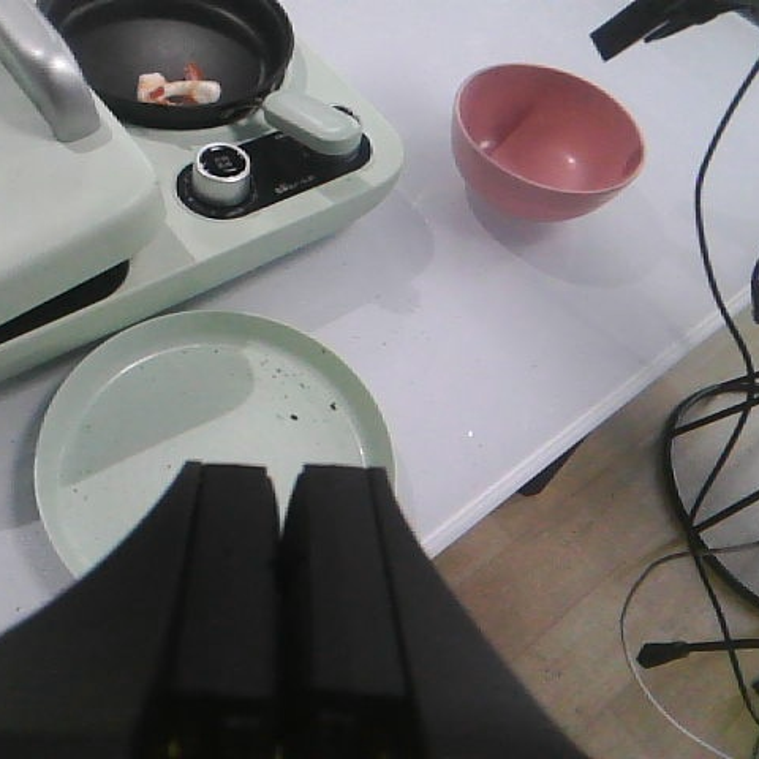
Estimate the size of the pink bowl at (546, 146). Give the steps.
Real size ≈ 13.6 cm
Opposite edges: (453, 143), (642, 143)
Apparent size = 642 - 453 = 189 px
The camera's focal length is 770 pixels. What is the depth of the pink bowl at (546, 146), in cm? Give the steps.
Distance = focal length × real size / apparent size = 770 × 13.6 / 189 = 55.4 cm
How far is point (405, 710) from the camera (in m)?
0.069
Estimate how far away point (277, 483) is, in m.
0.414
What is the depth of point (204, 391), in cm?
43.8
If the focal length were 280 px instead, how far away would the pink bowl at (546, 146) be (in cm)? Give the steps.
Distance = focal length × real size / apparent size = 280 × 13.6 / 189 = 20.1 cm
